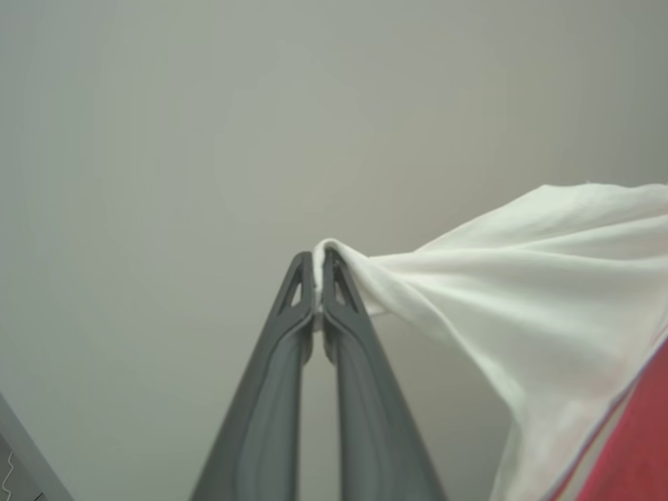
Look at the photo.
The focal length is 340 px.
**Of the spot at pixel (69, 196) and the spot at pixel (191, 318), which has the smaller depth? Tell me briefly.**
It looks like the spot at pixel (69, 196) is nearer.

**Which object has the greater depth, the spot at pixel (72, 28) or the spot at pixel (92, 345)? Tell me briefly.**
That's the spot at pixel (92, 345).

**I'm checking: the spot at pixel (309, 69) further than 200 mm from the camera? Answer yes or no.**
yes

**Find the depth of the spot at pixel (181, 196). Tell me briefly.**
Roughly 362 mm from the viewpoint.

**The spot at pixel (46, 102) — depth? Tell me briefly.**
306 mm.

**What's the spatial distance between the spot at pixel (46, 102) and the spot at pixel (69, 196)? Tell me briefly.**
About 97 mm.

